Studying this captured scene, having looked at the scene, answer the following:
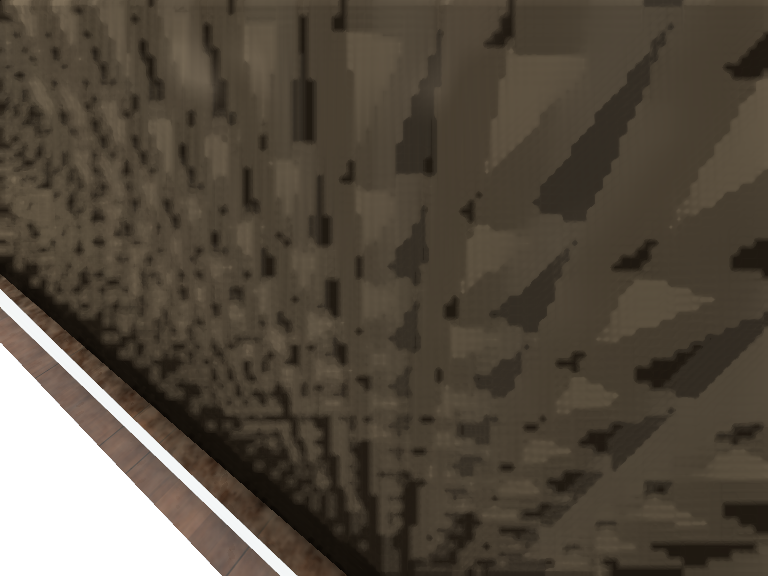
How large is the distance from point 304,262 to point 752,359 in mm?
136

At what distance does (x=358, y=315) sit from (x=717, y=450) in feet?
0.384

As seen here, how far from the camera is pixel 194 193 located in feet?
0.558

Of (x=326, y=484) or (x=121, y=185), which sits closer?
(x=121, y=185)

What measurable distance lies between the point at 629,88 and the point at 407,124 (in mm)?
46

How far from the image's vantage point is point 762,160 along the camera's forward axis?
0.058 m

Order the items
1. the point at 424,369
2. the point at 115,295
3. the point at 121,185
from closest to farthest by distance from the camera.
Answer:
the point at 424,369
the point at 121,185
the point at 115,295

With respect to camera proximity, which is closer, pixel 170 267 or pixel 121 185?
pixel 121 185

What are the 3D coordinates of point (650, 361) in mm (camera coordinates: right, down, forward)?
(66, 18, 90)

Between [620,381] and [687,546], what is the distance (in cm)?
7.6

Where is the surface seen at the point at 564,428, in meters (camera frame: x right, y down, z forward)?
(0.060, 0.047, 0.122)

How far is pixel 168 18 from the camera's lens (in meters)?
0.113

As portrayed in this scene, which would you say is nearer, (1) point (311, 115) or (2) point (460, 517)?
(1) point (311, 115)

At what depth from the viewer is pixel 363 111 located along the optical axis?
94 millimetres

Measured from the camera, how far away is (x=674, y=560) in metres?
0.130

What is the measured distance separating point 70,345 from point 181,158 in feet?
4.885

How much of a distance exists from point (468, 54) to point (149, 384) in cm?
90.7

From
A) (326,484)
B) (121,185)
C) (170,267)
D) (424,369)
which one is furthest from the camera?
(326,484)

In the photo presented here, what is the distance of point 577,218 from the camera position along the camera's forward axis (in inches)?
3.13

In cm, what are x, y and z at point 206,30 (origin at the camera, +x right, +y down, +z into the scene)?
(-5.3, -7.6, 10.8)

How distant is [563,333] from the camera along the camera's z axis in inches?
3.91

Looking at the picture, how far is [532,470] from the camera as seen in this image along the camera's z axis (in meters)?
0.147

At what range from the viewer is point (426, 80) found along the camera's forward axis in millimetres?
80
